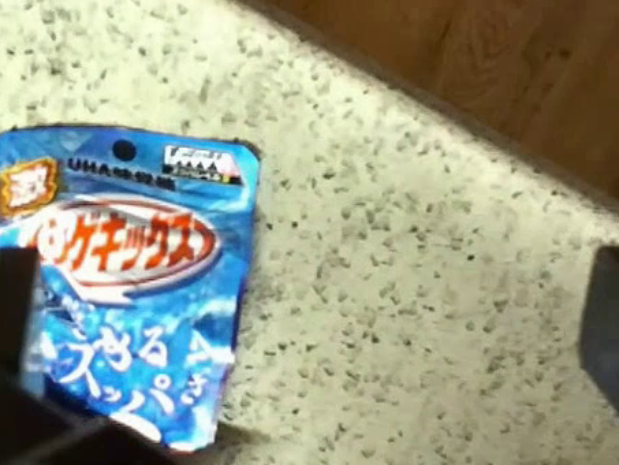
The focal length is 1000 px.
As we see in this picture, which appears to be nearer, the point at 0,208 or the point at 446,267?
the point at 0,208

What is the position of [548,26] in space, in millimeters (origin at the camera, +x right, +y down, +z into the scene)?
(273, -242, 1228)

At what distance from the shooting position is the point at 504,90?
4.050ft

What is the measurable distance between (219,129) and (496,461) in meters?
0.145

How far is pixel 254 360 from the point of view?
33.0 centimetres

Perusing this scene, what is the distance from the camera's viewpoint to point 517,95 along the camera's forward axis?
123.9 centimetres

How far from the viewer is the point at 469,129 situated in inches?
13.08

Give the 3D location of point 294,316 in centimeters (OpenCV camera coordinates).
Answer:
(-0.6, 2.7, 32.9)

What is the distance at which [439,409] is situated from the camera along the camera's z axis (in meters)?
0.344

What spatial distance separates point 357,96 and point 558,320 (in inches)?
3.91

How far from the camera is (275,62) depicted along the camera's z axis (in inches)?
12.32

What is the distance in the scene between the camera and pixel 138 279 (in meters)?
0.294

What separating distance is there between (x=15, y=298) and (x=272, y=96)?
0.624ft

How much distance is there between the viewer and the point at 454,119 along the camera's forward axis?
33.0 centimetres

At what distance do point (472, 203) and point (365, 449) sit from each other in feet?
0.288

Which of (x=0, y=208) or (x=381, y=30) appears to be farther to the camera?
(x=381, y=30)

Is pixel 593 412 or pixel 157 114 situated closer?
pixel 157 114
